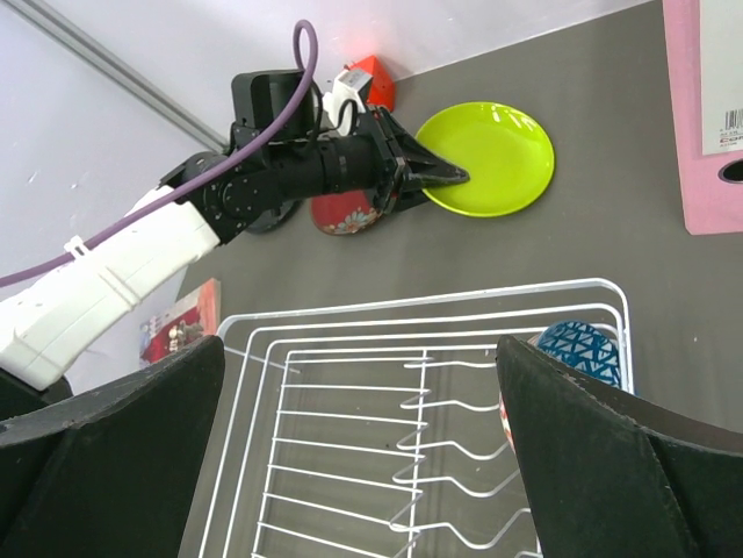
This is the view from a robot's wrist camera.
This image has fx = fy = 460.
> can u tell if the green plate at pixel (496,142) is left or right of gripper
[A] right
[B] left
[A] right
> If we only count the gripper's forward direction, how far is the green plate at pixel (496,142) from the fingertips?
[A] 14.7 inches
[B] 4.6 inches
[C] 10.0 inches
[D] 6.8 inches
[A] 14.7 inches
